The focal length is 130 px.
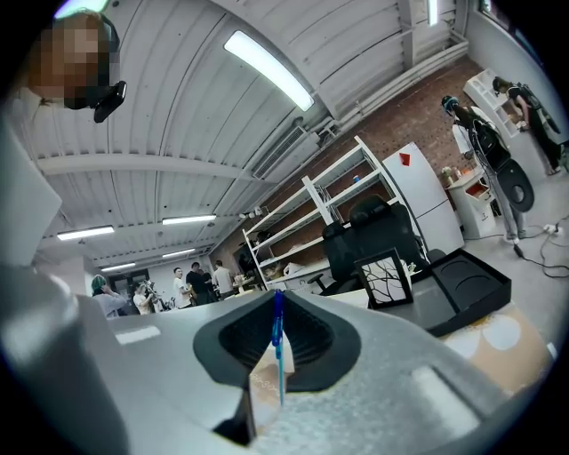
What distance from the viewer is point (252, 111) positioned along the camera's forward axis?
150.6cm

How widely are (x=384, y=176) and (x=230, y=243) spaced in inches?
189.96

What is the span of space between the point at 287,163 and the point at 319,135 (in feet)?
2.633

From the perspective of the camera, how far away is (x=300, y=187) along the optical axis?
286.0 centimetres

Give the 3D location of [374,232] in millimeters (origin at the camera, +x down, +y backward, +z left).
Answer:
(63, -935, -724)

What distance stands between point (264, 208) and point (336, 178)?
1.610 m

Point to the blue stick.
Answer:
(277, 347)

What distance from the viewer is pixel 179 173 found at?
6.083 feet

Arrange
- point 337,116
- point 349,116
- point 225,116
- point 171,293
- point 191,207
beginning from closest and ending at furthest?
1. point 225,116
2. point 349,116
3. point 337,116
4. point 191,207
5. point 171,293

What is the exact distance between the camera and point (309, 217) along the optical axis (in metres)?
2.243

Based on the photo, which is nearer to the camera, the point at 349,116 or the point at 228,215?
the point at 349,116

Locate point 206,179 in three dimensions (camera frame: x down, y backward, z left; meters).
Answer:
(-0.881, -2.325, 1.472)

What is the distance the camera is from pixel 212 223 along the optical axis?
3307 millimetres

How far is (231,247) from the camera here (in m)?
4.744

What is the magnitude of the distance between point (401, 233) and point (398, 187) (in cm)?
100.7

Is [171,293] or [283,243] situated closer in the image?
[283,243]

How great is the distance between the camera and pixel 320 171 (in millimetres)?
2555

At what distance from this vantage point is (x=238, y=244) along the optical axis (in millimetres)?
4339
